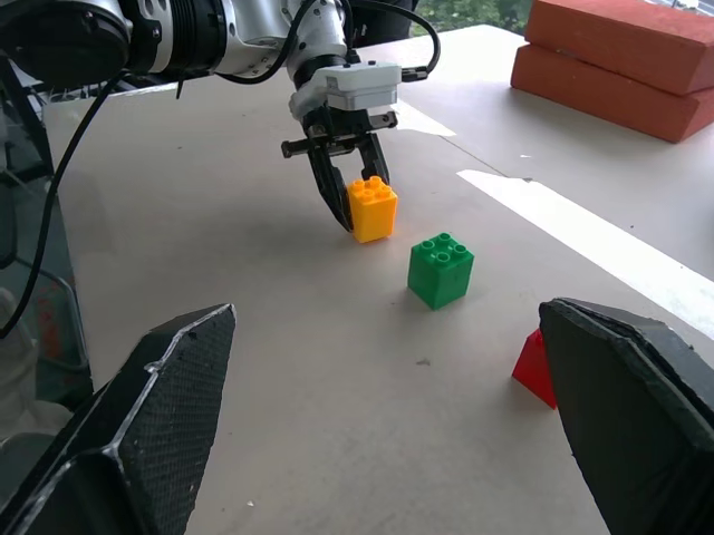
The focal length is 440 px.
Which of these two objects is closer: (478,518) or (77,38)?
(478,518)

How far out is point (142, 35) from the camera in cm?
28.3

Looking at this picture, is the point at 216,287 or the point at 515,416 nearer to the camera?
the point at 515,416

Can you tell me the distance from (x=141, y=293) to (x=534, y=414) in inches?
10.49

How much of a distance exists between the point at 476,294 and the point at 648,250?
15.7cm

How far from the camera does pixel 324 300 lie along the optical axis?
0.993 ft

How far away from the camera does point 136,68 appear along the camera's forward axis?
11.78 inches

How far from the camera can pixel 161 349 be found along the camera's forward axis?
0.07 meters

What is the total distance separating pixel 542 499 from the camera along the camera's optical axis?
0.666ft

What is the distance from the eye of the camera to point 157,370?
6.6 centimetres

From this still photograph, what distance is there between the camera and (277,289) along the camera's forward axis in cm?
31.2

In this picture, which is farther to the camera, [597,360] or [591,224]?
[591,224]

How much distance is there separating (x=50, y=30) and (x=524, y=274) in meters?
0.33

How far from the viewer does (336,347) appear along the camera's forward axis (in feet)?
0.90

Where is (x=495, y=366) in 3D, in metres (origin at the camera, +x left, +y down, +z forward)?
(-0.086, 0.058, 0.259)

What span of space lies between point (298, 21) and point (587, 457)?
346mm

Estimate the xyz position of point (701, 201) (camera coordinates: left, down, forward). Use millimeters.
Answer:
(-320, -61, 397)
